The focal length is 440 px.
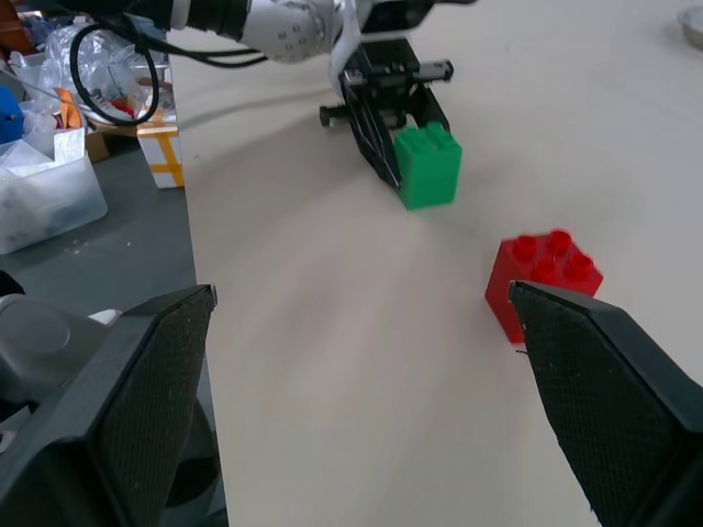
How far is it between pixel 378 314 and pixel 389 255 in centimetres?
4.4

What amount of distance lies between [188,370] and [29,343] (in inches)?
13.20

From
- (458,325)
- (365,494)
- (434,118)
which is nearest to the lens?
(365,494)

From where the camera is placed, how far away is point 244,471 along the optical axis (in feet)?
0.560

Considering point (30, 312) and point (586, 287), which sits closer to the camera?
point (586, 287)

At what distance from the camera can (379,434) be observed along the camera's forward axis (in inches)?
6.96

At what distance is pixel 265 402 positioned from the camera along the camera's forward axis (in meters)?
0.192

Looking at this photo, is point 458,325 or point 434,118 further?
point 434,118

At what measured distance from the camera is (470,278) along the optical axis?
236 mm

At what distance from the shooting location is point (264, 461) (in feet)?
0.569

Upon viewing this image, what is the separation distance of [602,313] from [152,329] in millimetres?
76

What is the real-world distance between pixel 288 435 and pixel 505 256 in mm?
124

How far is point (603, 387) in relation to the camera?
68mm

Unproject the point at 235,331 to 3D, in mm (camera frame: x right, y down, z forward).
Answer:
(-55, 35, 219)

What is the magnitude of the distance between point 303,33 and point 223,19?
0.061 m

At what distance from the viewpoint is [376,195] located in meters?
0.293

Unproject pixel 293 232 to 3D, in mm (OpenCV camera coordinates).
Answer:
(-32, -18, 272)

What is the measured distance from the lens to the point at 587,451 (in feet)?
0.239

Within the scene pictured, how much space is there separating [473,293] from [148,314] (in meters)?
0.184

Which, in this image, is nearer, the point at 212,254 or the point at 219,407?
the point at 219,407

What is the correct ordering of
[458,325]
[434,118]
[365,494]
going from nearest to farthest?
[365,494]
[458,325]
[434,118]

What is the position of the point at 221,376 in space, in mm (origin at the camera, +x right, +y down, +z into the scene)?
(-58, 54, 202)

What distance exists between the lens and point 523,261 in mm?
191
